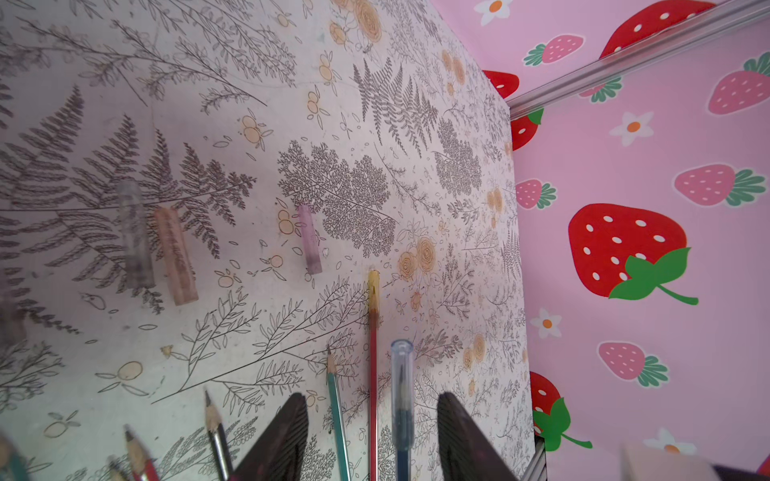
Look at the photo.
In my own camera frame, to point at the dark pencil at 215,428 I have to go down.
From the viewpoint of this photo, the dark pencil at 215,428 is 14 centimeters away.
I need to move sideways to line up with the dark pencil at 215,428, and the move is 9 centimeters left.
